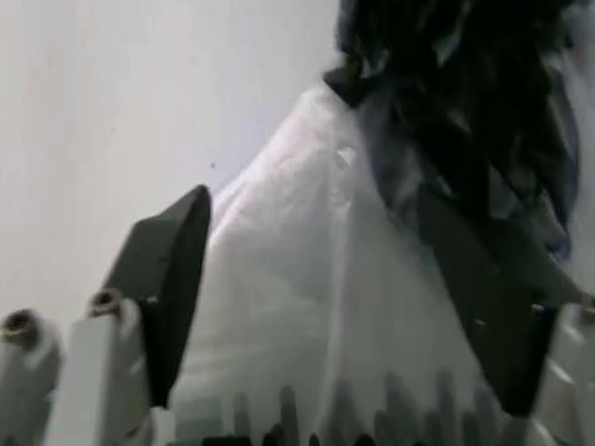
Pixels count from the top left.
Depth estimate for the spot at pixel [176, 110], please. 0.234 meters
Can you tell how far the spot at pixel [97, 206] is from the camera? 0.272 meters
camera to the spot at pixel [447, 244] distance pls 0.106 meters
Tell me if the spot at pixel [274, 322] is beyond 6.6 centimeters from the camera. Yes
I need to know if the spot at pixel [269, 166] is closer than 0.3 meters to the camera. Yes
